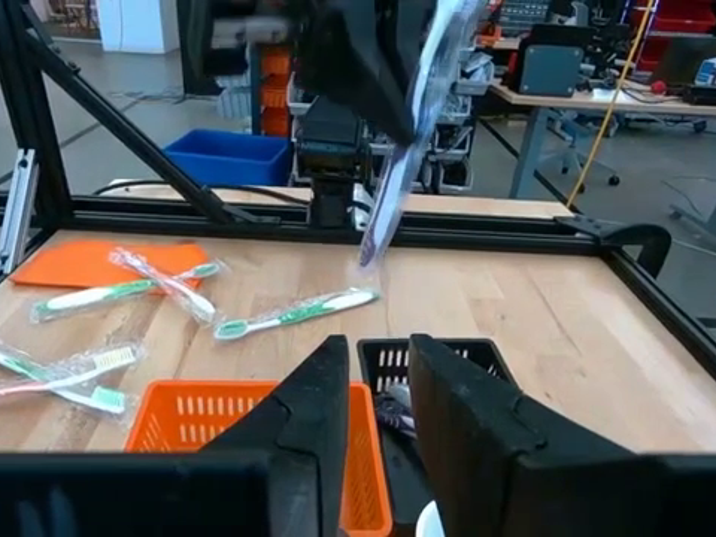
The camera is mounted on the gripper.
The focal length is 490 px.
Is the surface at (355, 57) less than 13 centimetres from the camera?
nope
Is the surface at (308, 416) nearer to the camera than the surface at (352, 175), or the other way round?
the surface at (308, 416)
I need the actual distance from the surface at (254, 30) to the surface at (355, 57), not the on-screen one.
5.3 centimetres
